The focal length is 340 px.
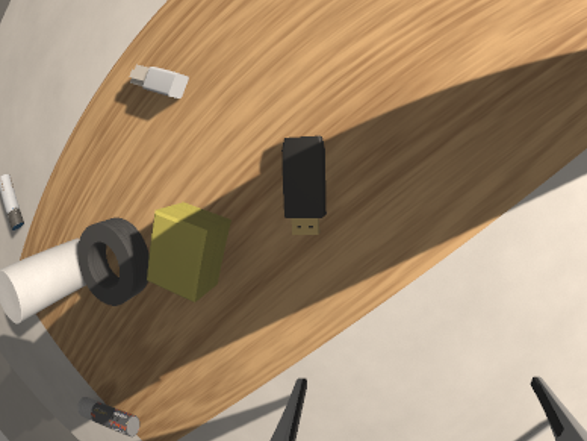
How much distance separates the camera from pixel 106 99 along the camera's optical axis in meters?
0.200

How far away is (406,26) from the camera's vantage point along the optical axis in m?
0.147

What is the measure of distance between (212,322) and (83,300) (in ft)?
0.419

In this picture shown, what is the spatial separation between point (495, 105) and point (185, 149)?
0.557 ft

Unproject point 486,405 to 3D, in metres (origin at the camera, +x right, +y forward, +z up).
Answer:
(0.122, 0.169, -0.119)

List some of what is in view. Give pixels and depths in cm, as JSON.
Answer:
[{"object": "block", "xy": [186, 250], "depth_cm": 16.5}, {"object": "cylinder", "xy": [38, 281], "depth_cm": 17.4}, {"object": "plug", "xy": [304, 182], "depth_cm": 16.6}, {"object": "battery", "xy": [109, 415], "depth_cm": 24.3}]

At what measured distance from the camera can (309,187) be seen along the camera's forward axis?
166mm

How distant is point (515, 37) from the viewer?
13.2cm

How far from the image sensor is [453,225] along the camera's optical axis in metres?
0.158

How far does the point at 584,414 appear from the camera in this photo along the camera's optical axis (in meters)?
0.148

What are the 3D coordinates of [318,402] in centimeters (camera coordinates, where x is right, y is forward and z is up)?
(1.3, 19.9, -11.9)

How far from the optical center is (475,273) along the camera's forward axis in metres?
0.159

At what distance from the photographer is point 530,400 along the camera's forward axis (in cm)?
16.0

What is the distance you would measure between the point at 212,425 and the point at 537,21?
1.143ft
